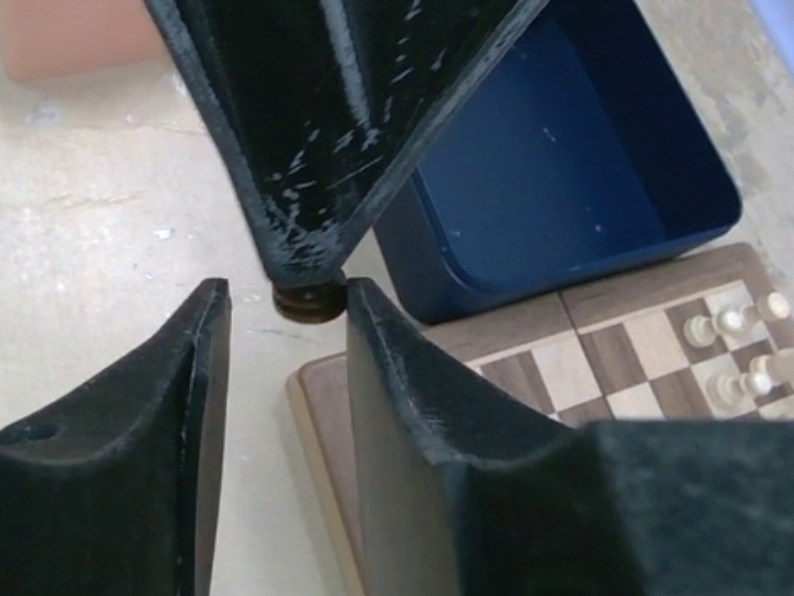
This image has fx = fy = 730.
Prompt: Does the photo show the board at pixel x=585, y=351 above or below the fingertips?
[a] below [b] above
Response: a

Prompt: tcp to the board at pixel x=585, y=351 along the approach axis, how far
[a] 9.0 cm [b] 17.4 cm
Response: a

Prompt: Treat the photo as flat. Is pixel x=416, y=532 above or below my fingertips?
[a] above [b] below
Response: b

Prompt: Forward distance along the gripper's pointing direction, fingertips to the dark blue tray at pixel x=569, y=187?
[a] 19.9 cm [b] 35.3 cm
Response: a

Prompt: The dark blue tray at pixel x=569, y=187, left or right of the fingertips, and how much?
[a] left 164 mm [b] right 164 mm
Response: b

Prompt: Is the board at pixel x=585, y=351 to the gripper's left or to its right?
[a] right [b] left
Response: a

